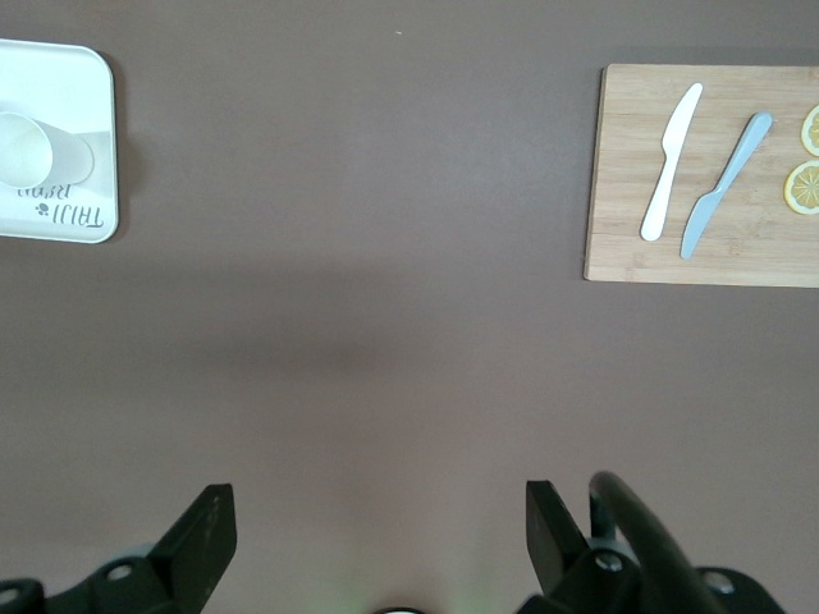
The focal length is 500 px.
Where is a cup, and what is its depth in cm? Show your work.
Pixel: (41, 154)
Edges: (46, 124), (46, 184)
Span in pixels = 184 - 124 = 60 px
Actual span: about 6.1 cm
Depth = focal length * actual span / span in pixels = 500 * 6.1 / 60 = 50.8 cm
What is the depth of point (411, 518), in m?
0.664
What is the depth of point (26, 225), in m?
0.598
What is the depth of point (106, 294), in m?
0.615
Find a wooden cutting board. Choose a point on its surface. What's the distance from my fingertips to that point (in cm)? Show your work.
Where the fingertips would meet: pixel (379, 489), depth: about 16.4 cm
Wooden cutting board: pixel (755, 243), depth: about 56.7 cm
Forward = object depth - fingertip depth = 56.7 - 16.4 = 40.3 cm
Right of the fingertips: about 40.7 cm
Down from the fingertips: about -13.5 cm
Total distance = sqrt(forward^2 + right^2 + down^2) = sqrt(40.3^2 + 40.7^2 + (-13.5)^2) = 58.8 cm
